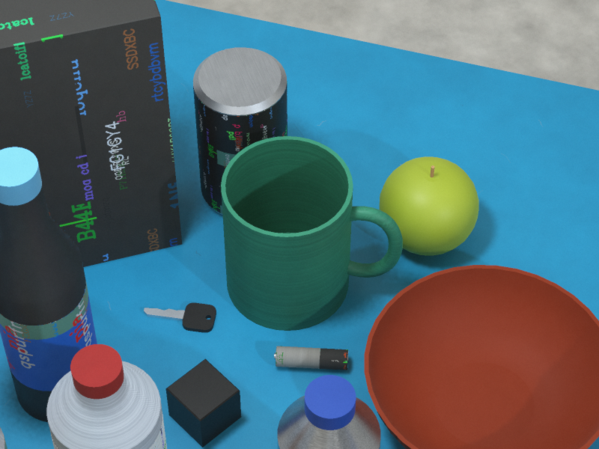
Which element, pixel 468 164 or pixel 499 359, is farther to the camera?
pixel 468 164

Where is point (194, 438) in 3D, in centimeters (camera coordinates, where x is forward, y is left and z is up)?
(103.9, 7.1, -14.3)

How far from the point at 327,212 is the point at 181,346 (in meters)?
0.142

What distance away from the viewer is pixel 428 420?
1.045m

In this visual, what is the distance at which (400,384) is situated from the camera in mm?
1053

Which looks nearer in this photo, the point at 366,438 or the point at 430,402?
the point at 366,438

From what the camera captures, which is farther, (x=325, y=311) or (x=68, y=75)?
(x=325, y=311)

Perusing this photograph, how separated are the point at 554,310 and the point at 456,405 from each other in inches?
3.74

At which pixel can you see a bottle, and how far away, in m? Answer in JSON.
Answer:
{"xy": [37, 286], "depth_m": 0.937}

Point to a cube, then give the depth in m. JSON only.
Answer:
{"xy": [204, 402], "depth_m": 1.019}

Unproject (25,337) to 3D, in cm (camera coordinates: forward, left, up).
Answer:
(97.1, 17.2, -7.1)

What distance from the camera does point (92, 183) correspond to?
106.5 cm

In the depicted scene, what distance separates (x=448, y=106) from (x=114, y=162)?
1.008 ft

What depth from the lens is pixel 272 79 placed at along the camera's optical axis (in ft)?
3.553

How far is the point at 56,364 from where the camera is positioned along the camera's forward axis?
0.997 metres

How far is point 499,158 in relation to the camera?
1.200 metres

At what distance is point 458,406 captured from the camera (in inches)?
41.48

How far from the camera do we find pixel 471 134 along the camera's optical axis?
1.215 m

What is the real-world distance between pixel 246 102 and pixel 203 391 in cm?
20.1
